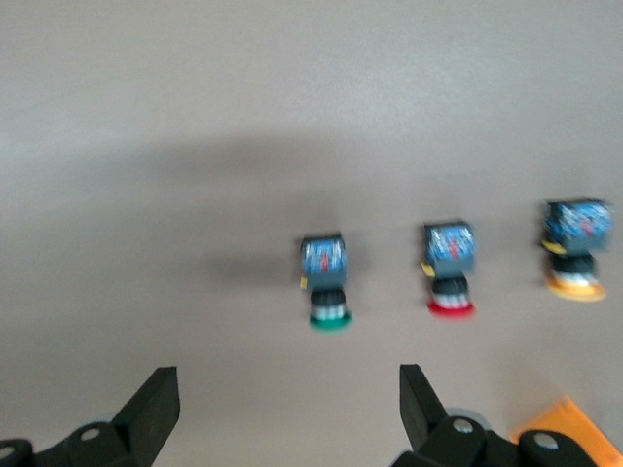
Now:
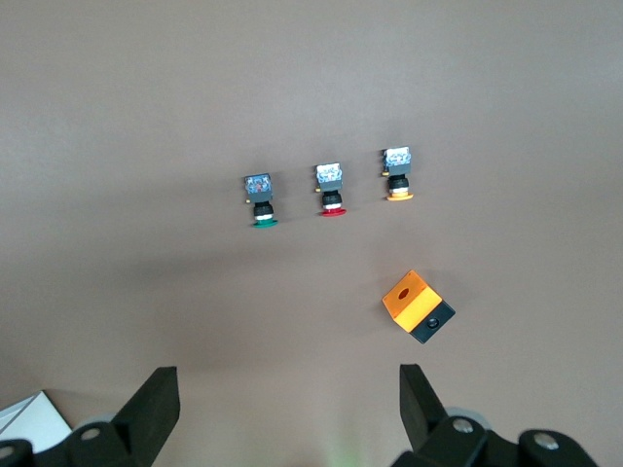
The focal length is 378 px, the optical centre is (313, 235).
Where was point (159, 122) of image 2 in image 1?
[158, 139]
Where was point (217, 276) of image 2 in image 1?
[246, 387]
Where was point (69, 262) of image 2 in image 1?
[19, 351]
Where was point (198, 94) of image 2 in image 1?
[226, 94]
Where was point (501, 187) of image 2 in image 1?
out of view
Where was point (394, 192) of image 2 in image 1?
[564, 278]
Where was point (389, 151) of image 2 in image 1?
[566, 211]
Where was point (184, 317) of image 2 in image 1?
[192, 441]
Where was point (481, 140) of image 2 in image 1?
out of view
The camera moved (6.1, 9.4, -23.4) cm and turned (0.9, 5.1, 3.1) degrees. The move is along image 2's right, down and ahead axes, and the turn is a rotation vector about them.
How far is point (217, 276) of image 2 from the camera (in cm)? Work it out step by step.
Match in image 1: (246, 387)
Lens distortion: small
Without the rotation = (246, 387) rotated by (-0.9, -5.1, -3.1) degrees = (219, 401)
Parallax in y = 401 - 276 = 125 px
Pixels from centre = 401 - 235 = 166 px
Depth = (focal length * move down - pixels from centre * move ahead) / parallax = (378 * 9.4 - 166 * (-23.4)) / 125 = (3553.2 - (-3884.4)) / 125 = 7437.6 / 125 = 59.5 cm
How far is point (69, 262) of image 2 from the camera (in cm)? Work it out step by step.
Match in image 1: (19, 351)
Lens distortion: small
Without the rotation = (19, 351) rotated by (-0.9, -5.1, -3.1) degrees = (-33, 385)
Parallax in y = 385 - 262 = 123 px
Pixels from centre = 385 - 235 = 150 px
Depth = (focal length * move down - pixels from centre * move ahead) / parallax = (378 * 9.4 - 150 * (-23.4)) / 123 = (3553.2 - (-3510)) / 123 = 7063.2 / 123 = 57.4 cm
